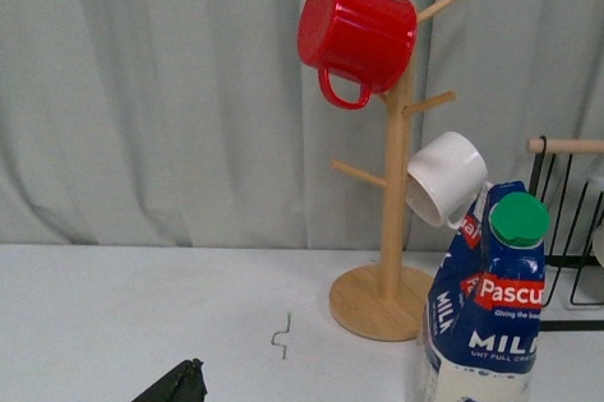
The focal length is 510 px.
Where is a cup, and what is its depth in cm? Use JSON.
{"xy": [358, 32], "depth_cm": 35.7}
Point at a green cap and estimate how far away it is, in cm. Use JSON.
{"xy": [519, 218], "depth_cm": 27.8}
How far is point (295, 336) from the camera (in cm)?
50.2
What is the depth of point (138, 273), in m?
0.593
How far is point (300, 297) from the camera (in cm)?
55.4
